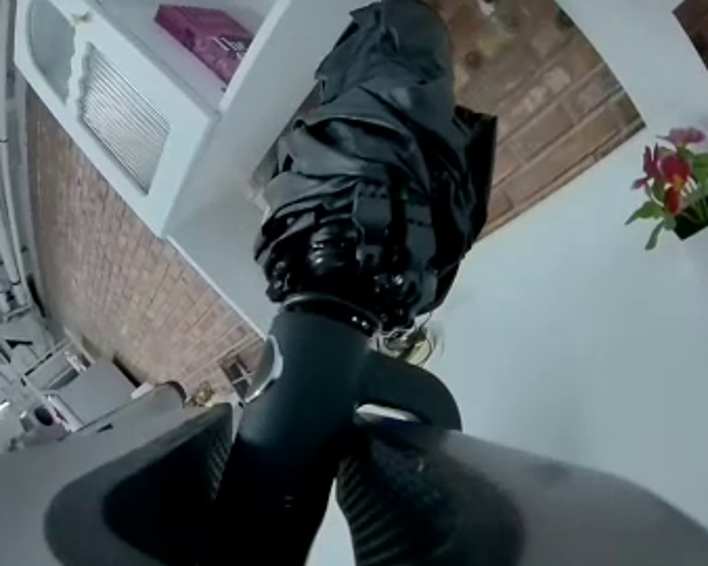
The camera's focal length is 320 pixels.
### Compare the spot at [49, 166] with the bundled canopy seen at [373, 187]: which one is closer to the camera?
The bundled canopy seen at [373, 187].

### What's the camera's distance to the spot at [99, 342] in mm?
2180 mm.

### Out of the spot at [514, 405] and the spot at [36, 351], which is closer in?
The spot at [514, 405].

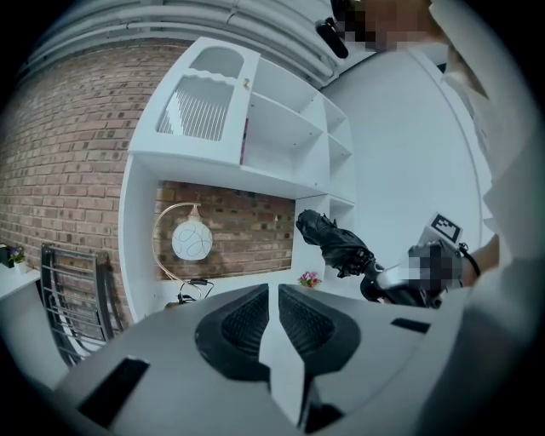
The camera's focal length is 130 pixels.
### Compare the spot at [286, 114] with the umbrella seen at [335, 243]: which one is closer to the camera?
The umbrella seen at [335, 243].

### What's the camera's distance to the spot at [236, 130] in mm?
327 mm.

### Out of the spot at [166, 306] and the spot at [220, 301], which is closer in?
The spot at [220, 301].

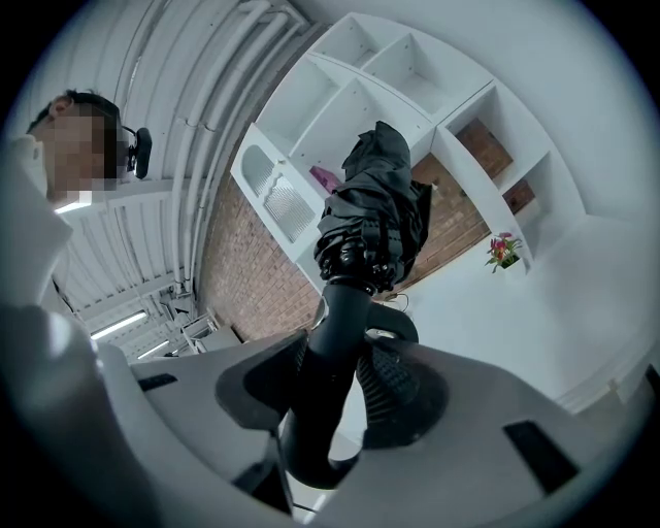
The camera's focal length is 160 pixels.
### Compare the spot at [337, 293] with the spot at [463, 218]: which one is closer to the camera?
The spot at [337, 293].

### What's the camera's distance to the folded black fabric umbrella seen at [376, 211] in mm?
94 mm.

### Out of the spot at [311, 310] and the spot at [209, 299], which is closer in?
The spot at [311, 310].

